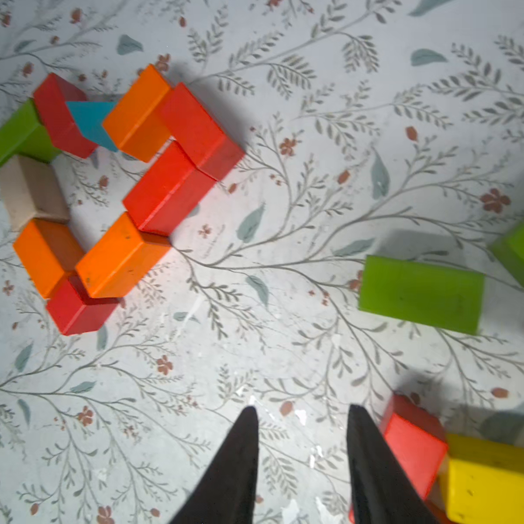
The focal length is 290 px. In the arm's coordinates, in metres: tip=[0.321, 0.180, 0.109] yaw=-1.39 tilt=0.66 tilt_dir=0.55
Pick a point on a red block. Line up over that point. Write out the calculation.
Red block: pixel (414, 442)
Going straight down, the gripper lands at: (349, 363)
Error right in the image ≈ 0.036 m
Error up in the image ≈ -0.030 m
Image right, in the arm's axes = (cos(yaw), sin(yaw)) = (cos(-1.39), sin(-1.39)) = (0.180, -0.984)
Image up, in the arm's axes = (-sin(yaw), cos(yaw)) = (0.984, 0.180)
Move = error right × image right + error up × image up = 0.036 × (0.180, -0.984) + (-0.030) × (0.984, 0.180) = (-0.023, -0.041) m
New position = tip + move = (0.321, 0.180) + (-0.023, -0.041) = (0.298, 0.139) m
Distance to move = √((-0.023)² + (-0.041)²) = 0.047 m
Already lined up (within 0.02 m)? 0.047 ≥ 0.02, so no
